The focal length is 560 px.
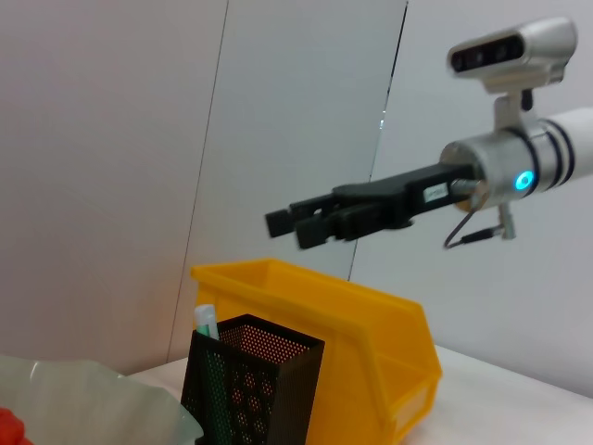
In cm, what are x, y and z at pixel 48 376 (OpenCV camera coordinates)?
(-17.8, 11.2, 42.0)

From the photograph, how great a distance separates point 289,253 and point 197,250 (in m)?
0.190

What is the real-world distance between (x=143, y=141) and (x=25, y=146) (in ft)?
0.370

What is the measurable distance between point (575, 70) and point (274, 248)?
481 mm

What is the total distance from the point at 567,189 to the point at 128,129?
603 millimetres

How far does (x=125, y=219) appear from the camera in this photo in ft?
1.699

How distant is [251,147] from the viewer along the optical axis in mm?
649

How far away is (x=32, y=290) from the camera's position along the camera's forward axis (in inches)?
17.92

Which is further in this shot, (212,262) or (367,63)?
(367,63)

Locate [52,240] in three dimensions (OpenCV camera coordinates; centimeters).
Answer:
(-19.2, 1.3, 45.9)

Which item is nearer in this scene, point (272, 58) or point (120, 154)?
point (120, 154)

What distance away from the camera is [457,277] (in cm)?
86.3

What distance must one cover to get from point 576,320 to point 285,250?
0.413 meters

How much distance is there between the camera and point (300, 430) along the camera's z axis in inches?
16.38

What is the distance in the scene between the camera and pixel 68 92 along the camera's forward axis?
1.443 ft

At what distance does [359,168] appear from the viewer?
0.888 m

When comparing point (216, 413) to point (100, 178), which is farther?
point (100, 178)

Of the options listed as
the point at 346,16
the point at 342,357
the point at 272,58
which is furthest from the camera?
the point at 346,16

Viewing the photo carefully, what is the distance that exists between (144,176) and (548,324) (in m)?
0.602

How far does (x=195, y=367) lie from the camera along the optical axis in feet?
1.277

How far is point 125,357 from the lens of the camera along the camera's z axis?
22.02 inches

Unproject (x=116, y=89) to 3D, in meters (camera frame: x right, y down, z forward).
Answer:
(-0.146, -0.114, 0.477)

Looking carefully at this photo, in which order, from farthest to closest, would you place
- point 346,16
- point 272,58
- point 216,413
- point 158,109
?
point 346,16, point 272,58, point 158,109, point 216,413
